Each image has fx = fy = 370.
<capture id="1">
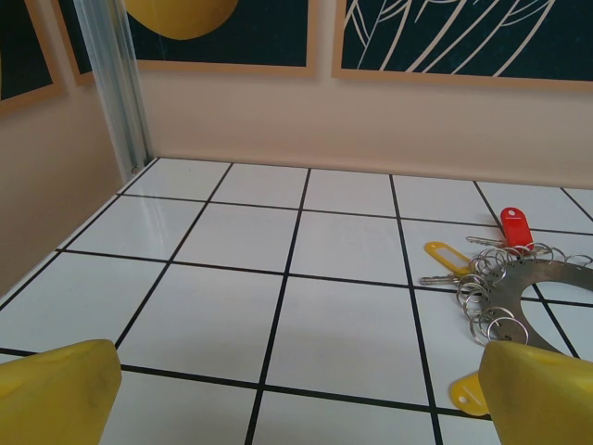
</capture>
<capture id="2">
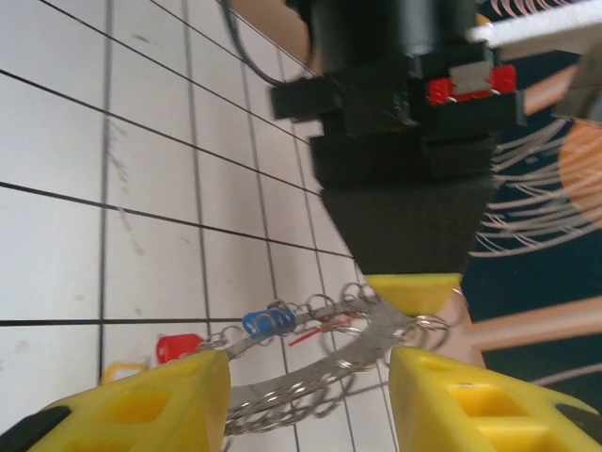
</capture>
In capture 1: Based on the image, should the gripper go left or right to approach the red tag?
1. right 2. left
1. right
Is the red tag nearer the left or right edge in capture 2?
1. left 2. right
1. left
